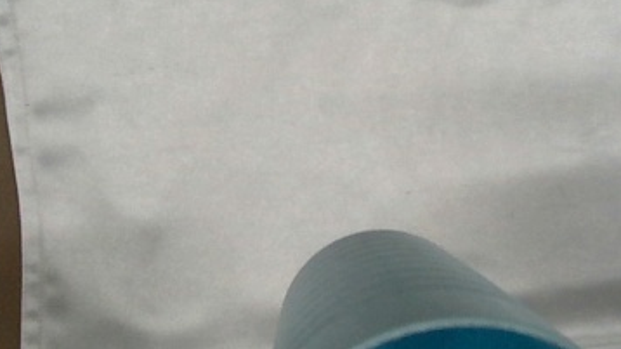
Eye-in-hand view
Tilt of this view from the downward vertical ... 6 deg
